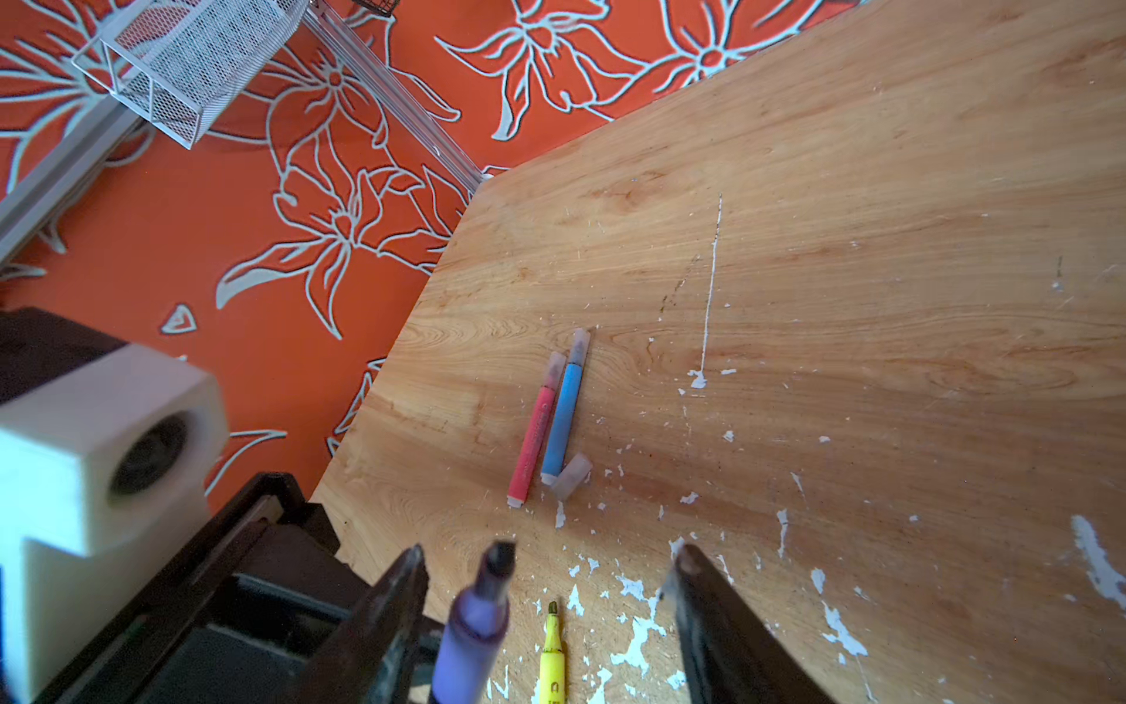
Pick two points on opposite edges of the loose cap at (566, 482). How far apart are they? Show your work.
Actual size ≈ 3.8 cm
Edge pixels: (555, 496), (587, 458)
Size in the image = √((587 − 555)² + (496 − 458)²) = 50 px
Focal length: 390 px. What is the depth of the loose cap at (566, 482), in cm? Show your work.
Distance from the camera = focal length × actual size ÷ size in the image = 390 × 3.8 ÷ 50 = 29.6 cm
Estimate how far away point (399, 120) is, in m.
0.745
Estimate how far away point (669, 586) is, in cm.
23.1
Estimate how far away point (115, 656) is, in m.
0.105
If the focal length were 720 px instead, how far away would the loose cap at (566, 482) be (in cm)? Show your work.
Distance from the camera = focal length × actual size ÷ size in the image = 720 × 3.8 ÷ 50 = 54.7 cm
